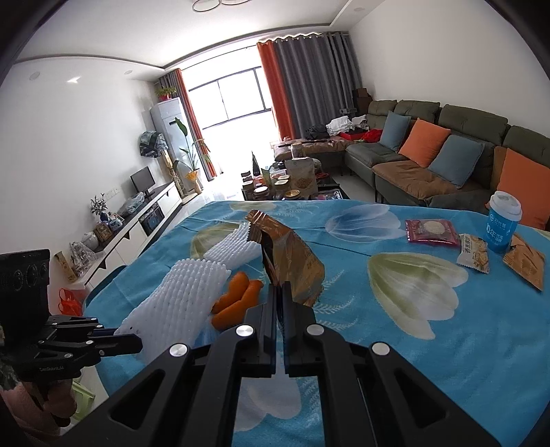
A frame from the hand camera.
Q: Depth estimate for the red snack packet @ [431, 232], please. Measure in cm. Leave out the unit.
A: 24.4
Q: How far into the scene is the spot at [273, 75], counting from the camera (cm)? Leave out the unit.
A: 267.8
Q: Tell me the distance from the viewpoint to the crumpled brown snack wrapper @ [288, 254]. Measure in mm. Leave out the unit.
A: 134
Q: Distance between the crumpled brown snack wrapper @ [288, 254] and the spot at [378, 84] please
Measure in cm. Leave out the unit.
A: 336.9
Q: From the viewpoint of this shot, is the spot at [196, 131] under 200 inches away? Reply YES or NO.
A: YES
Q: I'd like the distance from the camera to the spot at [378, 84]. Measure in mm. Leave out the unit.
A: 2187
